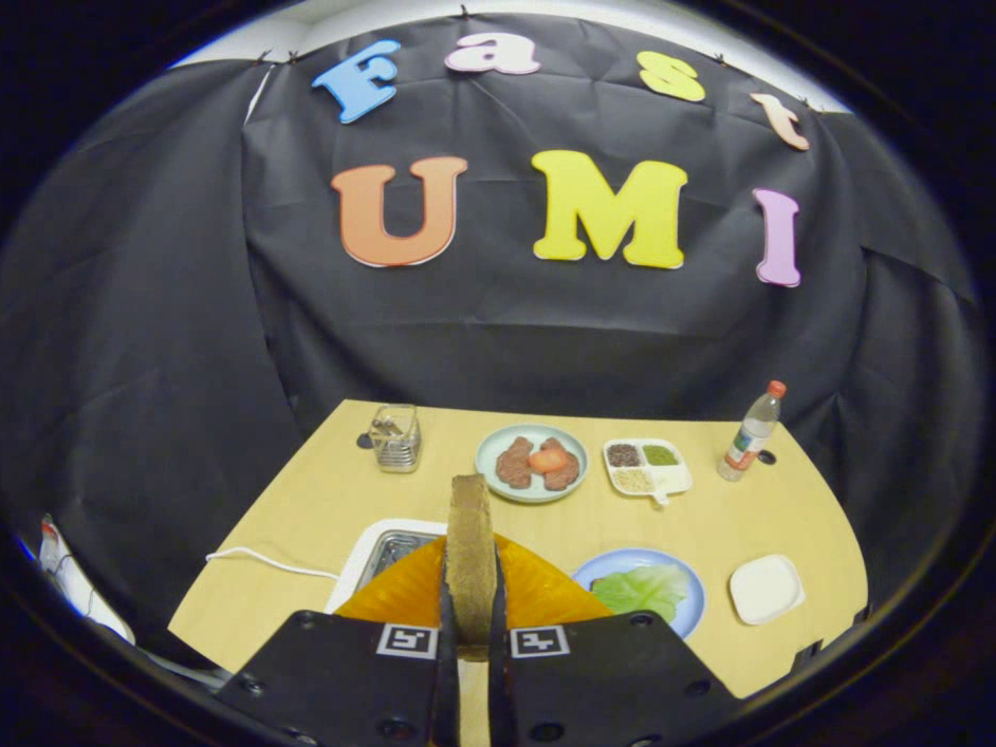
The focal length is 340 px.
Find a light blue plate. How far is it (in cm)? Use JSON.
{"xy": [534, 431], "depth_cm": 66.2}
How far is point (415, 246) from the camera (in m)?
0.702
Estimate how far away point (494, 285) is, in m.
0.736
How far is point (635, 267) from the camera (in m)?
0.677
